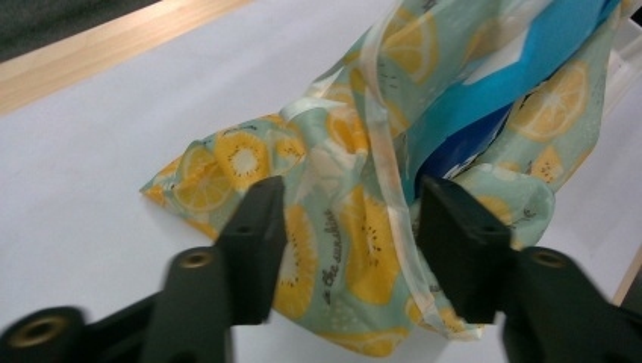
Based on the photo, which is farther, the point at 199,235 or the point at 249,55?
the point at 249,55

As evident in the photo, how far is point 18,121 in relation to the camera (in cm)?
29.1

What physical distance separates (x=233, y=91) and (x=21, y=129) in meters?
0.188

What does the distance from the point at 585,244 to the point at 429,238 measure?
1.175ft

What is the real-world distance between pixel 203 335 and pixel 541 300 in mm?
57

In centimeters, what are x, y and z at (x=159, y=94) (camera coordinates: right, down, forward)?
(-16.0, -8.6, 32.4)

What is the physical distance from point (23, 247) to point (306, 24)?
349 mm

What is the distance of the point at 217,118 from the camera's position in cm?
32.5

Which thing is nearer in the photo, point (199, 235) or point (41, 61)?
point (199, 235)

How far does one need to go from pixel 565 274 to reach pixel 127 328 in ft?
0.282

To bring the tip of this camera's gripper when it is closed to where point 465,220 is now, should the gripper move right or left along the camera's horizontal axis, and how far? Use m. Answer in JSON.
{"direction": "right", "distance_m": 0.024}

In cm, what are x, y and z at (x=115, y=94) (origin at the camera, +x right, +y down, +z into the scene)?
(-19.9, -8.5, 31.7)

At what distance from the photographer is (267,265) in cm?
7.7

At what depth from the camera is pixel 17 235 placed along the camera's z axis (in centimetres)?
25.8

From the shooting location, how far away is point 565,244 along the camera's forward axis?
34.1 cm

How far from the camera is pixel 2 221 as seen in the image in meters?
0.260

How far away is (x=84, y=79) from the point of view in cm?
31.8

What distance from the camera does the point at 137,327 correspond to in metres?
0.065

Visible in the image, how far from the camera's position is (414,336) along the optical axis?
0.914ft

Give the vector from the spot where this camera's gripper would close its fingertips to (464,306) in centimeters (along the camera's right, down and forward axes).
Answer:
(2.4, 2.2, -3.8)

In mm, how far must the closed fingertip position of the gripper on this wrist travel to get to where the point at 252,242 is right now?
48

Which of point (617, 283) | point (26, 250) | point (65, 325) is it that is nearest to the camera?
point (65, 325)

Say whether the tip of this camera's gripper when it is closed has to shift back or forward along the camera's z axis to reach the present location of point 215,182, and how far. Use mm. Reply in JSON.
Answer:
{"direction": "forward", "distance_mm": 150}

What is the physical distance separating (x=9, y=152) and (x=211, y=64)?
7.57 inches

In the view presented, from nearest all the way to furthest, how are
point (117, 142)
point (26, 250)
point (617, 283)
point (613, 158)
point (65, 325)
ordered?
1. point (65, 325)
2. point (26, 250)
3. point (117, 142)
4. point (617, 283)
5. point (613, 158)

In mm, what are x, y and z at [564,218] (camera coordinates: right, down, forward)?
(262, 40, 352)

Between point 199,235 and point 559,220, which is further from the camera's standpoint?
point 559,220
